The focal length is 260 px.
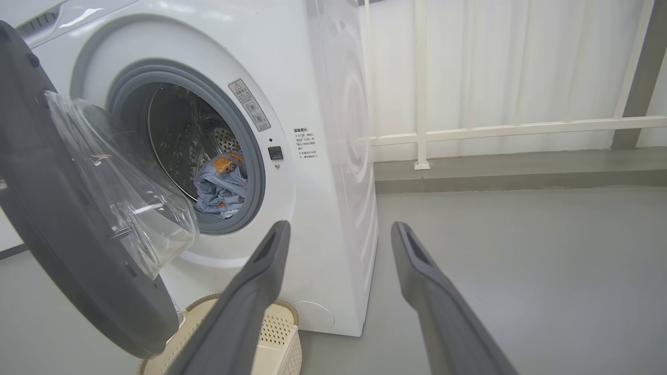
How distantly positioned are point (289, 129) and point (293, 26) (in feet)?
0.432

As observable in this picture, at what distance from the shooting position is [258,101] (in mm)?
395

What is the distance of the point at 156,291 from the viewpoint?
282 mm

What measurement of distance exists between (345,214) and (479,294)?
478 millimetres

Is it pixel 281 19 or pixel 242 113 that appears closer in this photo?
pixel 281 19

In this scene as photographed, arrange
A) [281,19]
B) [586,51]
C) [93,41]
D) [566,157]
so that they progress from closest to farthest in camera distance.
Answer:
1. [281,19]
2. [93,41]
3. [586,51]
4. [566,157]

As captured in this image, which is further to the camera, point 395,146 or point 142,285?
point 395,146

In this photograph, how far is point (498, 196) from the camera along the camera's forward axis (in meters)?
1.089

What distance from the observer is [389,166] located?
138.1 centimetres

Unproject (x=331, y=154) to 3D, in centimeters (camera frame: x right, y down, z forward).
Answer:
(-0.2, -8.5, 40.2)

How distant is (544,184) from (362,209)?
3.106ft

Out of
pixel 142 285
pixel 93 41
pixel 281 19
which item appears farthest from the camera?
pixel 93 41

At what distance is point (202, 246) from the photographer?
595 millimetres

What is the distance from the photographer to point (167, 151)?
0.603 meters

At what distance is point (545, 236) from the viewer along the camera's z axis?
822mm

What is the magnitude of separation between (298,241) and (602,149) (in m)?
1.569

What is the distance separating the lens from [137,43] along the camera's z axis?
39.4 cm

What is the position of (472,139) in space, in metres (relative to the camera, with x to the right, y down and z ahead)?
(0.723, -0.353, 1.297)

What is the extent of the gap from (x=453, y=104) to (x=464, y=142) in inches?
9.22

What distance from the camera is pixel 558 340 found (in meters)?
0.529

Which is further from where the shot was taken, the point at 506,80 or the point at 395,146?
the point at 395,146

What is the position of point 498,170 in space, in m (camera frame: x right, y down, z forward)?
(0.766, -0.173, 1.151)

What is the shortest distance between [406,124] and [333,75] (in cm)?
95.2
